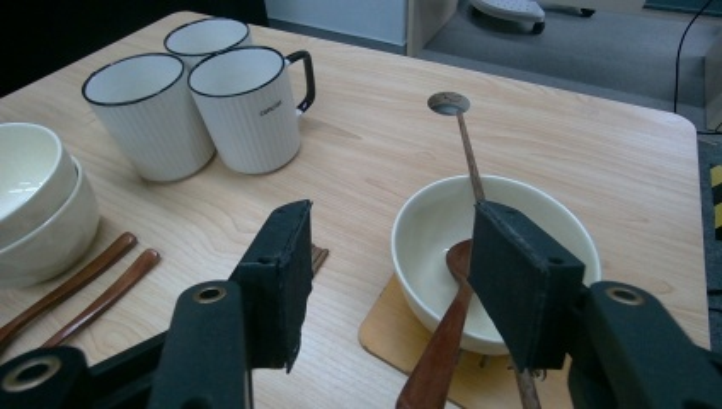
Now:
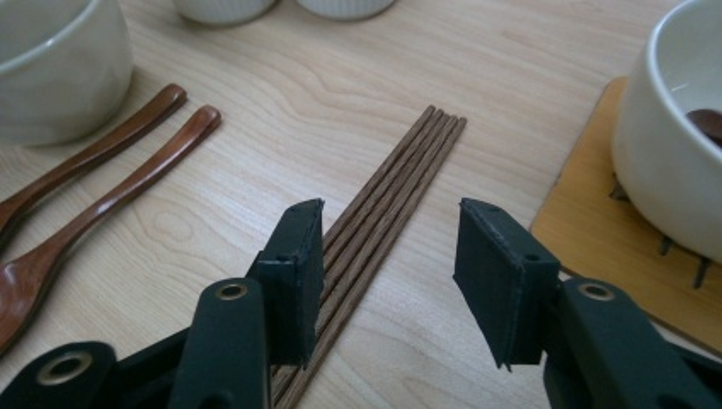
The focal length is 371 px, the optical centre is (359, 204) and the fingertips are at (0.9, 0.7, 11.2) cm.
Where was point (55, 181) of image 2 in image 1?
[34, 313]
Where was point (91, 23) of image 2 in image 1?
[70, 206]
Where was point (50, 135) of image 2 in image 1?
[33, 280]
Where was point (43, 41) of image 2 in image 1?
[39, 226]
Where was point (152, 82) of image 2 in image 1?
[113, 229]
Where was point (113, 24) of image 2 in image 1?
[85, 201]
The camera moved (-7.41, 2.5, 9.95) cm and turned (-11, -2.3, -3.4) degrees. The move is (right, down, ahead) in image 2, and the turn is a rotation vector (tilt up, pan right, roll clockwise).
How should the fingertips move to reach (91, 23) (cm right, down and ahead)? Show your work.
Match in image 1: (70, 206)
Lens distortion: small
Corrected for the turn = (70, 206) rotated by (11, 2.3, 3.4) degrees = (90, 118)
Disparity in y = 118 - 23 = 95 px
Pixels from centre = 118 - 204 = -86 px
Depth = (focal length * move down - pixels from centre * move ahead) / disparity = (371 * 2.5 - (-86) * 9.95) / 95 = (927.5 - (-855.7)) / 95 = 1783.2 / 95 = 18.8 cm
Right of the camera ~ -13.8 cm
Down from the camera ~ -9.2 cm
From the fingertips = (right, down, depth) - fingertips = (-13.8, -9.2, 18.8) - (0.9, 0.7, 11.2) = (-14.7, -9.9, 7.6) cm
Would the fingertips close on that exact spot? no
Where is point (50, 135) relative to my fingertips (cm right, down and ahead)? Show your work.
Match in image 1: (33, 280)
Lens distortion: small
Corrected for the turn = (33, 280) rotated by (11, 2.3, 3.4) degrees = (61, 188)
Disparity in y = 188 - 135 = 53 px
Pixels from centre = 188 - 204 = -16 px
Depth = (focal length * move down - pixels from centre * move ahead) / disparity = (371 * 2.5 - (-16) * 9.95) / 53 = (927.5 - (-159.2)) / 53 = 1086.7 / 53 = 20.5 cm
Right of the camera ~ -17.3 cm
Down from the camera ~ -3.9 cm
From the fingertips = (right, down, depth) - fingertips = (-17.3, -3.9, 20.5) - (0.9, 0.7, 11.2) = (-18.2, -4.6, 9.3) cm
Would the fingertips close on that exact spot? no
